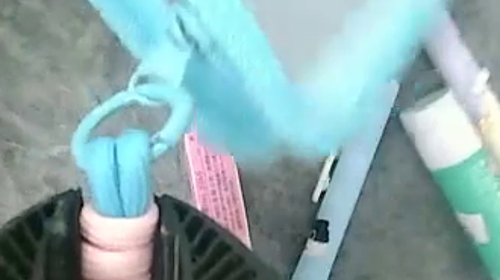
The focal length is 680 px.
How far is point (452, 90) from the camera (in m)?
0.248
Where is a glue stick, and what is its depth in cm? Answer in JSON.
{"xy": [475, 221], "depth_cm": 23.7}
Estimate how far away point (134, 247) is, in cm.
12.8
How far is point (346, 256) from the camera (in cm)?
24.3
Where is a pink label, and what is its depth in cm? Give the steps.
Location: (217, 186)
Edges: (192, 193), (241, 185)
Apparent span = √((241 − 192)² + (193 − 185)²) = 50 px
Real span ≈ 1.7 cm
Distance = focal length × real span / apparent span = 680 × 1.7 / 50 = 23.1 cm
